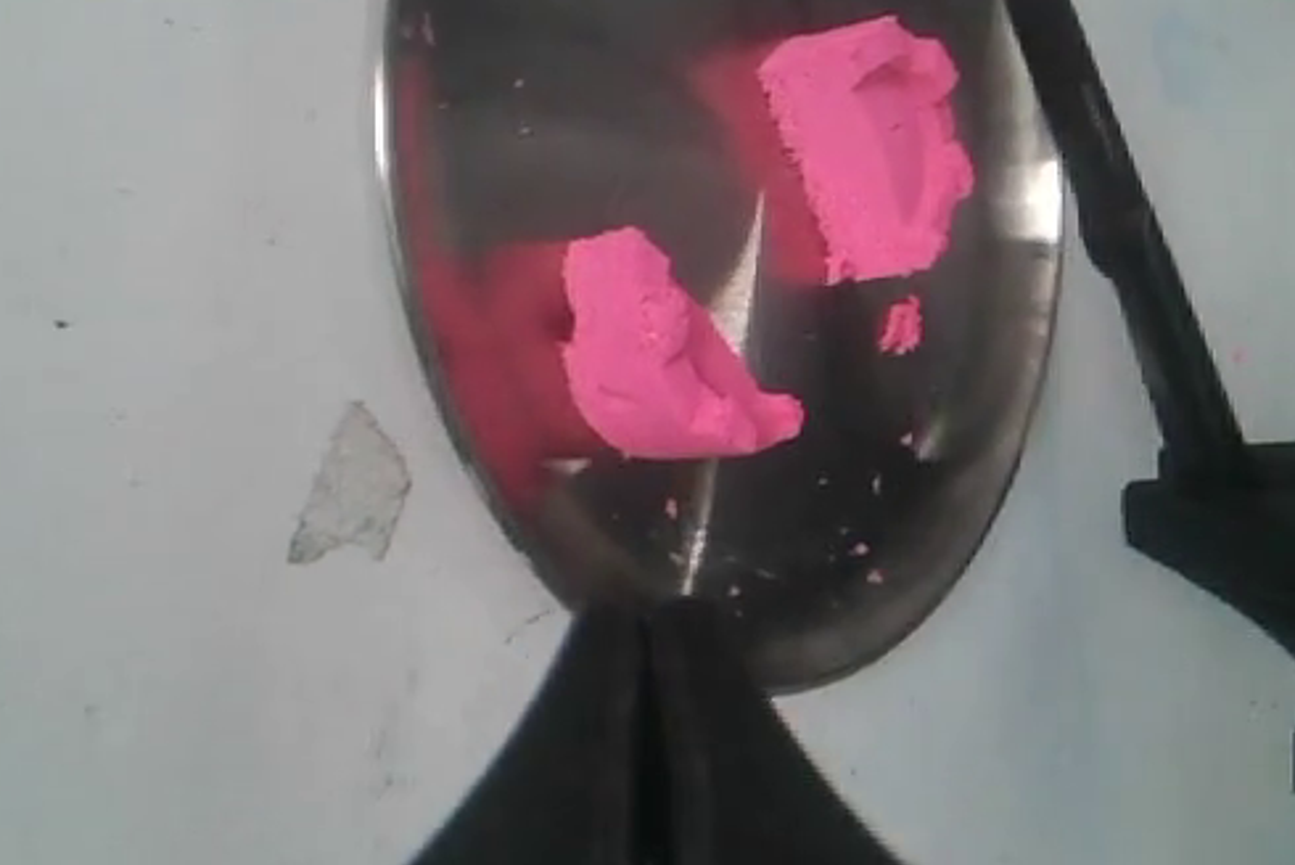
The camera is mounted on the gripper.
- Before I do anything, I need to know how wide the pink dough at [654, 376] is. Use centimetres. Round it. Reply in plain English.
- The pink dough at [654, 376] has a width of 3 centimetres.
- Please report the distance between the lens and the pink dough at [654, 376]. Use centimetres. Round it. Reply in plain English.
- From the lens, the pink dough at [654, 376] is about 27 centimetres away.
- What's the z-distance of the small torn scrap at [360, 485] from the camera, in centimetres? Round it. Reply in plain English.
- From the viewpoint of this photo, the small torn scrap at [360, 485] is 25 centimetres away.
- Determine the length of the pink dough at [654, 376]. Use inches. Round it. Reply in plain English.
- The estimated length of the pink dough at [654, 376] is 2 inches.
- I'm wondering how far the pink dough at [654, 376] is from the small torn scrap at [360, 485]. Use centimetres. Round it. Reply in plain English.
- The distance separating the small torn scrap at [360, 485] and the pink dough at [654, 376] is roughly 6 centimetres.
